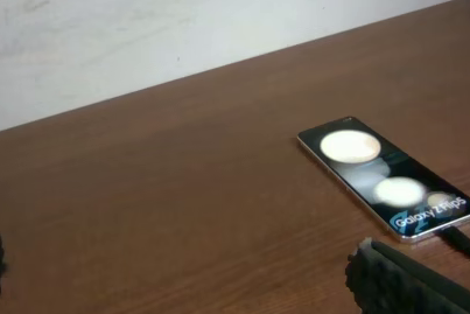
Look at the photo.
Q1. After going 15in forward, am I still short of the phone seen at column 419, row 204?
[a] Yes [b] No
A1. b

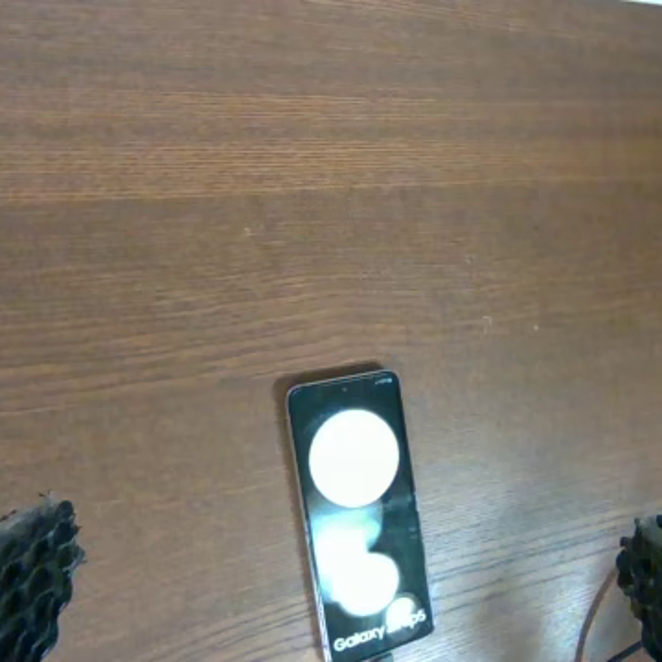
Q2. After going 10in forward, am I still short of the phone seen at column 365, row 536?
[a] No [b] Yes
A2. a

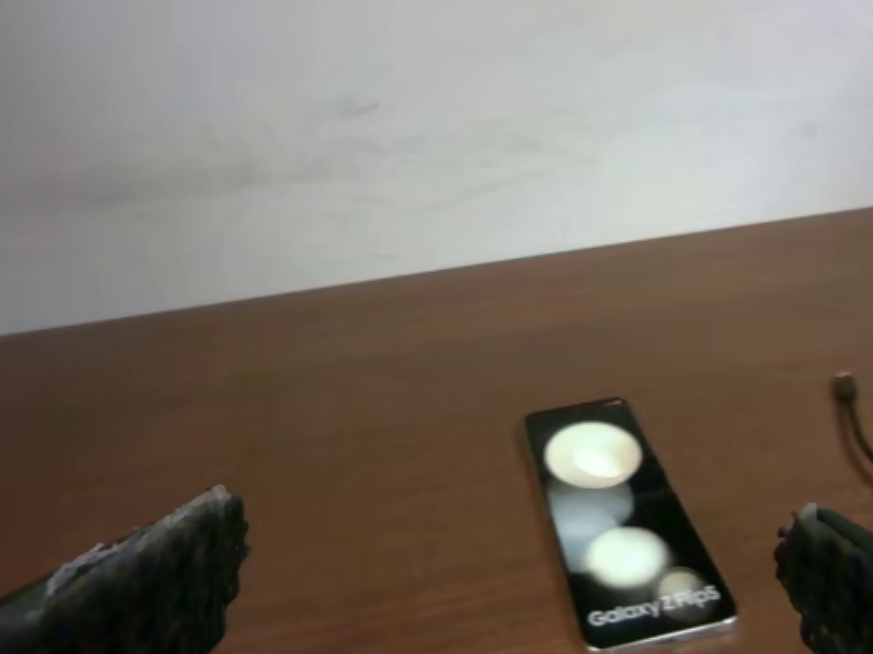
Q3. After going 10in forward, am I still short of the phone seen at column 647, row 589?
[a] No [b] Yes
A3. a

